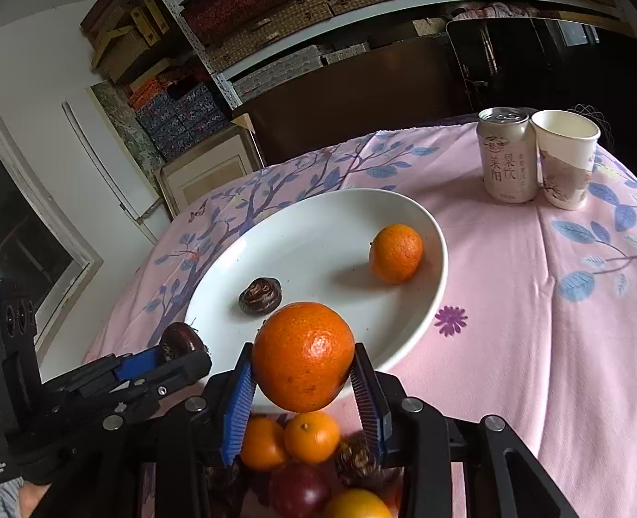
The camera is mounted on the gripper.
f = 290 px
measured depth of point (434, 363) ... 176 mm
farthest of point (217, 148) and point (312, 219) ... Point (217, 148)
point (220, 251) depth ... 414 mm
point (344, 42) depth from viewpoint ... 917 mm
